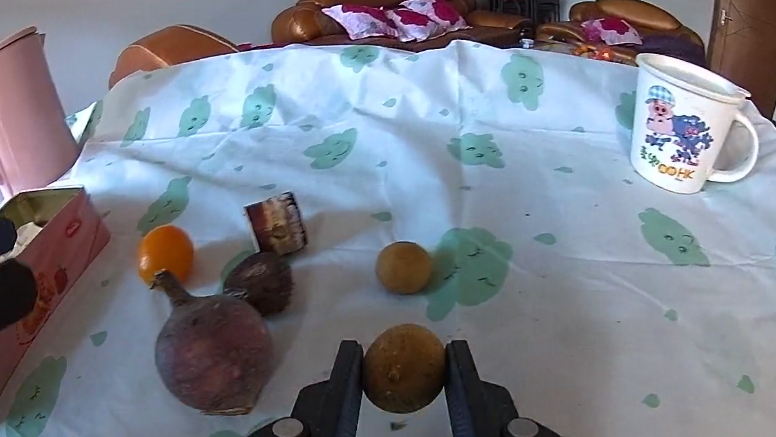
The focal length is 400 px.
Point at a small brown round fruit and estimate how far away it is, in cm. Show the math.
Location: (404, 264)
Endpoints: (375, 268), (431, 268)
Size in the image = 431 - 375 = 56 px
Real size ≈ 2.7 cm
Distance from the camera = focal length * real size / size in the image = 400 * 2.7 / 56 = 19.3 cm
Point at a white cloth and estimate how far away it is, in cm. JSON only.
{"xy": [611, 343], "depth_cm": 16.5}
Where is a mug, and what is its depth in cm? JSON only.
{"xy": [686, 108], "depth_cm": 21.9}
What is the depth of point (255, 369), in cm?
14.3
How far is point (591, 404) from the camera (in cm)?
14.3
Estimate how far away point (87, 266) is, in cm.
22.7
